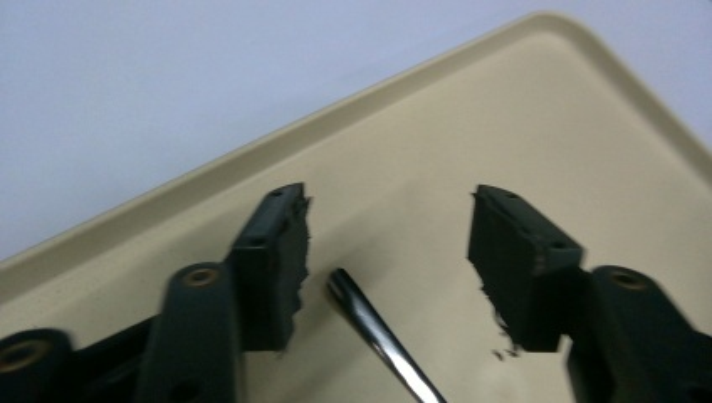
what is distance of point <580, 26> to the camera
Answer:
22.3 cm
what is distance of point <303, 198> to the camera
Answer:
10.1 cm
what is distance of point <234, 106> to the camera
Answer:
16.0 cm
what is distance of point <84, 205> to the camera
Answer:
13.0 cm
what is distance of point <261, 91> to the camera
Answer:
16.7 cm
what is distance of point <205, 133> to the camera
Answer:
15.2 cm
